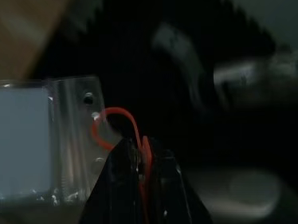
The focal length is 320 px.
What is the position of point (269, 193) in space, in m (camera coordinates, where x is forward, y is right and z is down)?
(0.429, 0.153, 0.105)

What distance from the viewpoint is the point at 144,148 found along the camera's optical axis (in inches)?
3.99

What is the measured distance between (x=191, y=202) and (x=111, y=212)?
20 millimetres

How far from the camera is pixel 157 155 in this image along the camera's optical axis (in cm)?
9.3

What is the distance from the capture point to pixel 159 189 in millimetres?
81

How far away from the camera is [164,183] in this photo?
0.082m

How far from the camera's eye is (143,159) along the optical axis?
9.8 centimetres

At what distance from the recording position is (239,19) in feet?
2.980

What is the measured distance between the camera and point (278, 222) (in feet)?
1.397

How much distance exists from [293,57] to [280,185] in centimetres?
16.5

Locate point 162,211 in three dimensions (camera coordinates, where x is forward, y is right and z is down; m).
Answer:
(0.075, 0.003, 0.023)

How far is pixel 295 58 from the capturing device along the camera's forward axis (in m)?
0.395

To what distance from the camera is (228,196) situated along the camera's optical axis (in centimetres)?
44.3

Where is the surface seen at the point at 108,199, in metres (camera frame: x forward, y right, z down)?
(0.078, -0.010, 0.022)
